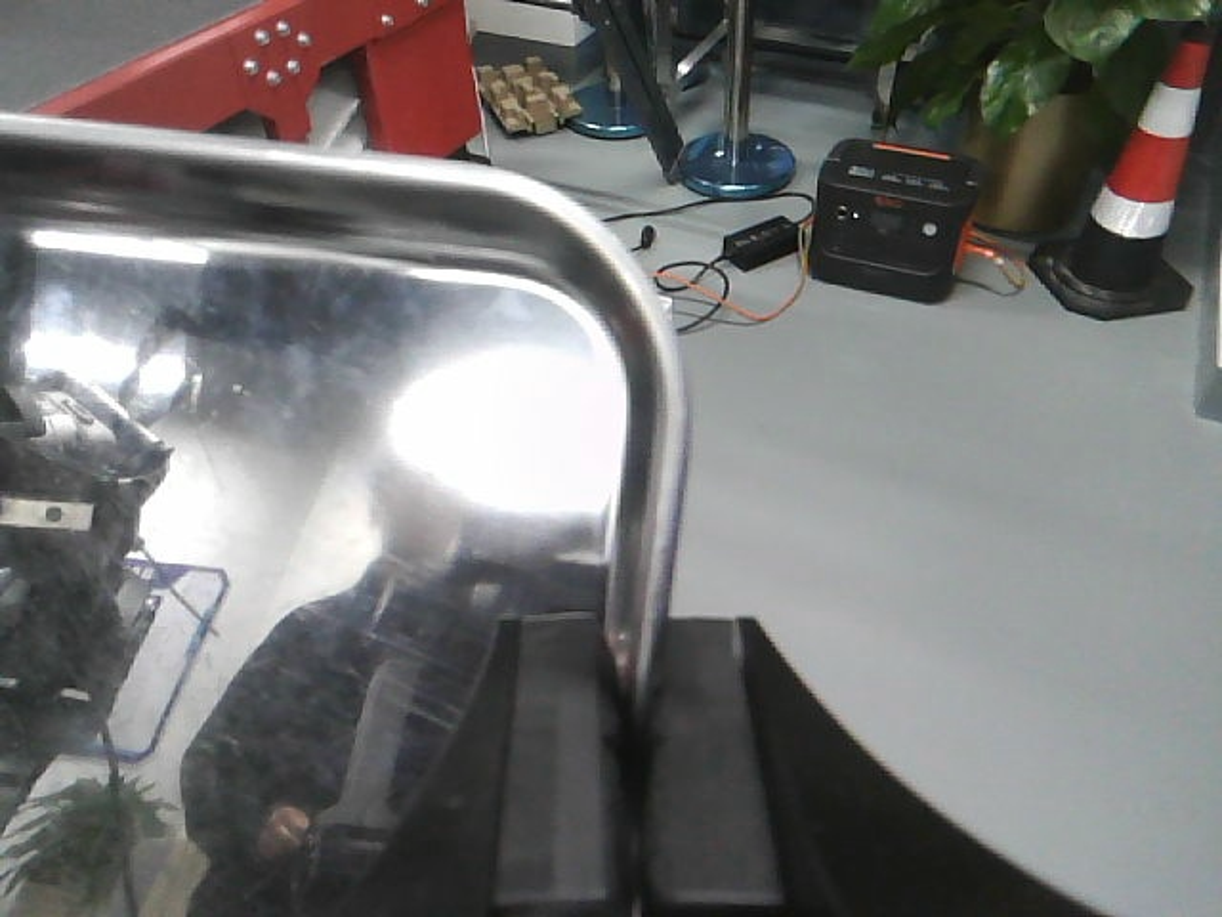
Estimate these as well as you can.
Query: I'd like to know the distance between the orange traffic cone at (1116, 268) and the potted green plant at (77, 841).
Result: ~200.3 centimetres
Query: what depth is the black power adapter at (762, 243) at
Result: ~201.6 centimetres
